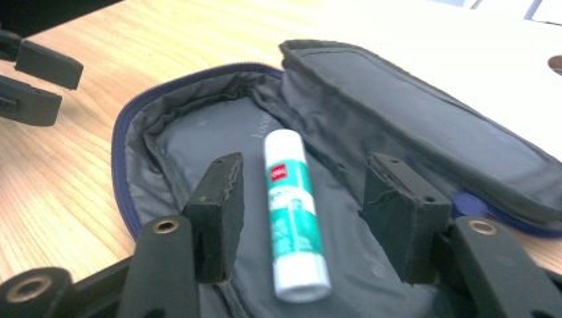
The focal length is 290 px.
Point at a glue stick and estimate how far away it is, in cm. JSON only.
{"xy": [293, 219], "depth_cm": 14.3}
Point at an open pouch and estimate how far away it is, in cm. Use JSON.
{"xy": [199, 142], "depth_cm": 21.1}
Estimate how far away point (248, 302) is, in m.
0.14
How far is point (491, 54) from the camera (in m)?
0.28
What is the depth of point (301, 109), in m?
0.22
